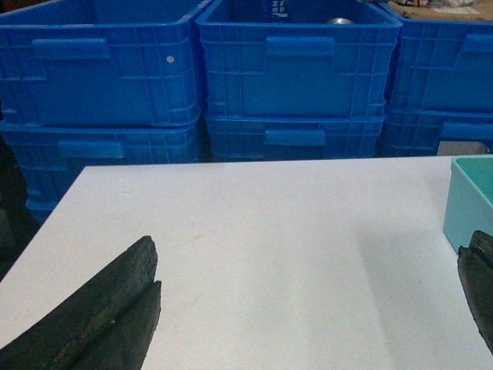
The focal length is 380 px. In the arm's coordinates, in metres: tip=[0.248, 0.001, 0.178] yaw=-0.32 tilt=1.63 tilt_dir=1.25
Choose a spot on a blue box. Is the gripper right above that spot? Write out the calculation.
Blue box: at (476, 203)
Going straight down, the gripper lands: below the image
Offset right in the image ≈ 0.190 m
Offset up in the image ≈ 0.238 m
Image right, in the arm's axes = (cos(yaw), sin(yaw)) = (cos(-0.32), sin(-0.32)) = (0.949, -0.315)
Image up, in the arm's axes = (-sin(yaw), cos(yaw)) = (0.315, 0.949)
Move = offset right * image right + offset up * image up = 0.190 * (0.949, -0.315) + 0.238 * (0.315, 0.949) = (0.255, 0.166) m
Goal = tip + move = (0.248, 0.001) + (0.255, 0.166) = (0.503, 0.167) m
Length of the move = sqrt(0.255^2 + 0.166^2) = 0.304 m
Lined up (within 0.02 m)? 0.304 >= 0.02, so no
